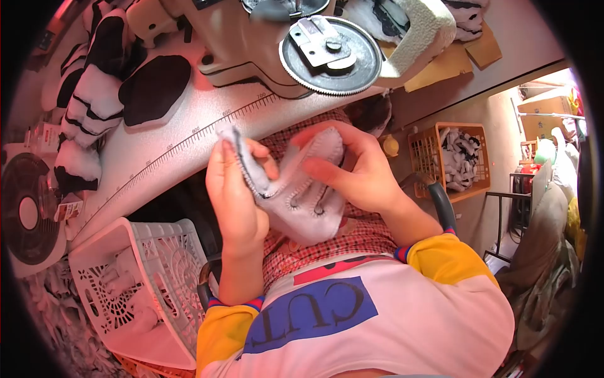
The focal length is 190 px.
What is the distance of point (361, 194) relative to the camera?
0.175 m

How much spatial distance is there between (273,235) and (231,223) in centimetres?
23.3

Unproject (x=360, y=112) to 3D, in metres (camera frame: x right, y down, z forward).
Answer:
(0.284, -0.331, 0.809)

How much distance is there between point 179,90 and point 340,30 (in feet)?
0.749

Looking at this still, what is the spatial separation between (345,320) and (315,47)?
24.7 cm

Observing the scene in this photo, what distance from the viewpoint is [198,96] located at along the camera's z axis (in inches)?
8.94

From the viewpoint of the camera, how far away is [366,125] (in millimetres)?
856

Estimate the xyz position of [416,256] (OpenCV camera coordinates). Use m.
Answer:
(0.183, 0.110, 0.245)

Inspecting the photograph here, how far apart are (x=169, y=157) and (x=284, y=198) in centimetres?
18.4

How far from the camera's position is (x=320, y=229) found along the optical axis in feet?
0.703

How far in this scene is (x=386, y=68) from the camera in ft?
0.321

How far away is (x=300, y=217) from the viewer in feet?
0.689

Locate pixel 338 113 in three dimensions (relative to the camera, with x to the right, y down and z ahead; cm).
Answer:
(8.8, -15.8, 40.0)

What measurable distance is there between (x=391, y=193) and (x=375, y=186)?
0.022m

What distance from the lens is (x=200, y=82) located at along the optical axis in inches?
8.81

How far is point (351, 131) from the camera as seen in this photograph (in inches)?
6.83

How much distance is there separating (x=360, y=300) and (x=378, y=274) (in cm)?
5.6

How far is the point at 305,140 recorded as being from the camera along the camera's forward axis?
183mm
